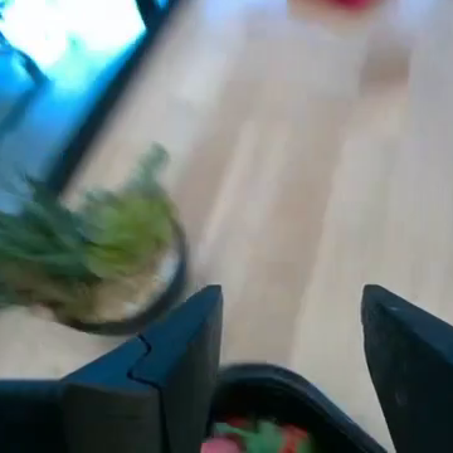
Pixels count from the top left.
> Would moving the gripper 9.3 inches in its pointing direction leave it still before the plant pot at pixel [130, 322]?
Nope.
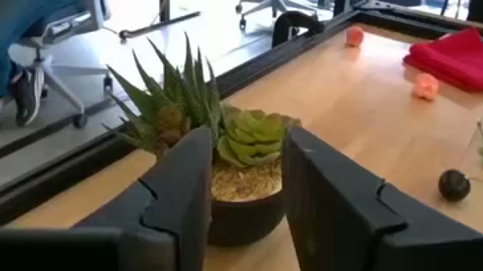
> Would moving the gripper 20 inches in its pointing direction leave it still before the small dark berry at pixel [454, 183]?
Nope.
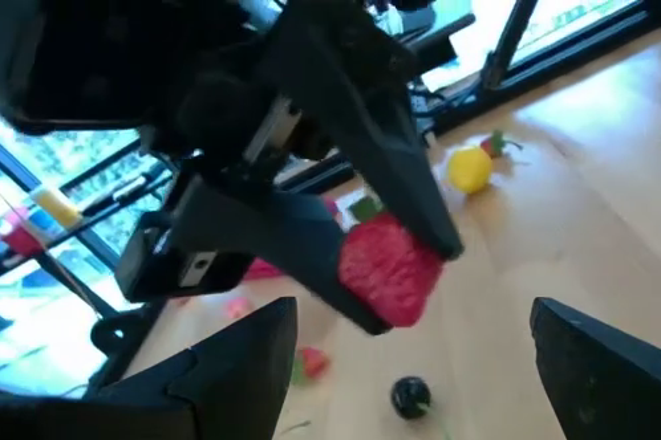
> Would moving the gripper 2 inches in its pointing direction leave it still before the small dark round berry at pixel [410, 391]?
Yep.
